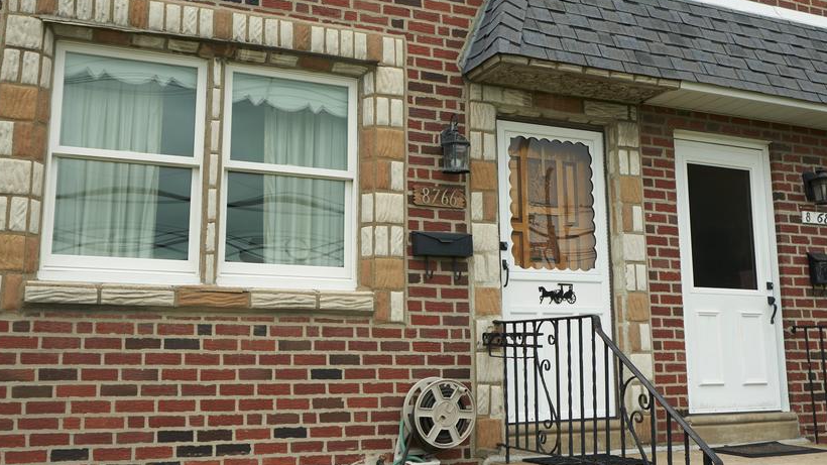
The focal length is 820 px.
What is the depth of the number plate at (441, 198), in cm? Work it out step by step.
Endpoints: (409, 194), (466, 199)
True span ~ 37.0 cm
Apparent span = sqrt((466 - 409)**2 + (199 - 194)**2) = 57 px
Depth = focal length * true span / apparent span = 820 * 37.0 / 57 = 532.3 cm
